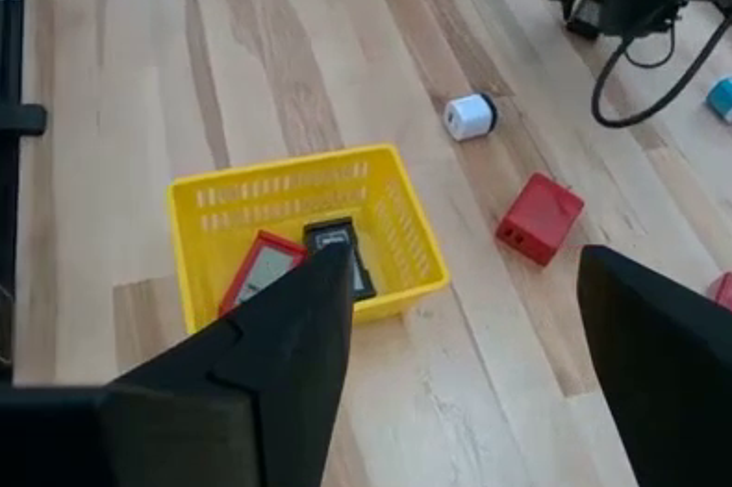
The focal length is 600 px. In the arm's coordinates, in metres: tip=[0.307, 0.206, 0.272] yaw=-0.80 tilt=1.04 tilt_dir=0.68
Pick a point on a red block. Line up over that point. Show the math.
Red block: pixel (545, 210)
Where the gripper would land: below the image
Offset right in the image ≈ 0.126 m
Offset up in the image ≈ 0.202 m
Image right, in the arm's axes = (cos(yaw), sin(yaw)) = (cos(-0.80), sin(-0.80)) = (0.697, -0.717)
Image up, in the arm's axes = (-sin(yaw), cos(yaw)) = (0.717, 0.697)
Move = offset right × image right + offset up × image up = 0.126 × (0.697, -0.717) + 0.202 × (0.717, 0.697) = (0.233, 0.050) m
Target = tip + move = (0.307, 0.206) + (0.233, 0.050) = (0.540, 0.256) m
Distance to move = √(0.233² + 0.050²) = 0.238 m
Lined up to begin with (within 0.02 m)? 0.238 ≥ 0.02, so no
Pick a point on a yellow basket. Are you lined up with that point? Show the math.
Yellow basket: pixel (277, 197)
Where the gripper would land: below the image
Offset right in the image ≈ -0.068 m
Offset up in the image ≈ 0.186 m
Image right, in the arm's axes = (cos(yaw), sin(yaw)) = (cos(-0.80), sin(-0.80)) = (0.697, -0.717)
Image up, in the arm's axes = (-sin(yaw), cos(yaw)) = (0.717, 0.697)
Move = offset right × image right + offset up × image up = -0.068 × (0.697, -0.717) + 0.186 × (0.717, 0.697) = (0.086, 0.178) m
Target = tip + move = (0.307, 0.206) + (0.086, 0.178) = (0.393, 0.384) m
Distance to move = √(0.086² + 0.178²) = 0.198 m
Lined up (within 0.02 m)? 0.198 ≥ 0.02, so no
